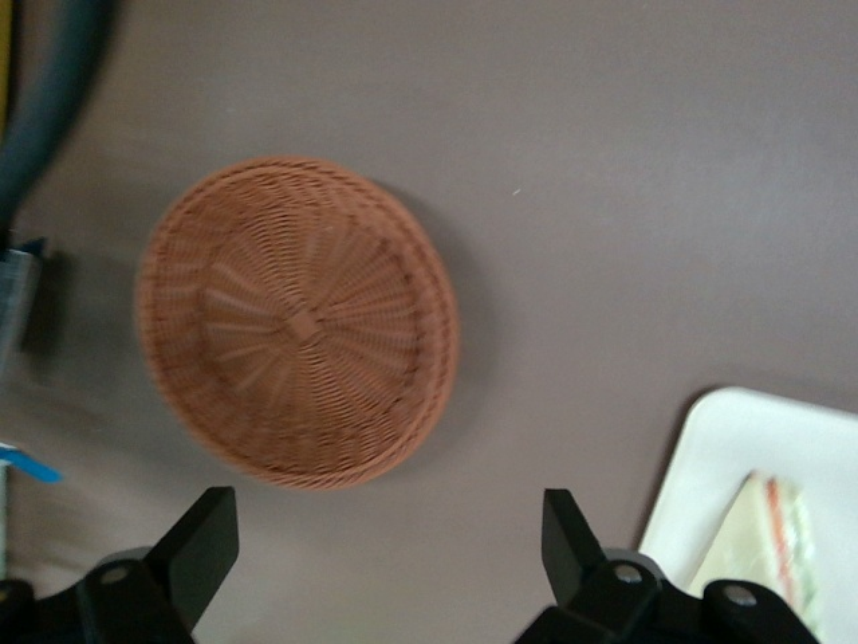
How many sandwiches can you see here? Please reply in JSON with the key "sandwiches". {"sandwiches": 1}
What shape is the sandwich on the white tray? A triangular wedge
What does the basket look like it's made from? Woven wicker
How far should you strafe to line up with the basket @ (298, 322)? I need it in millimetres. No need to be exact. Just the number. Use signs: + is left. 111
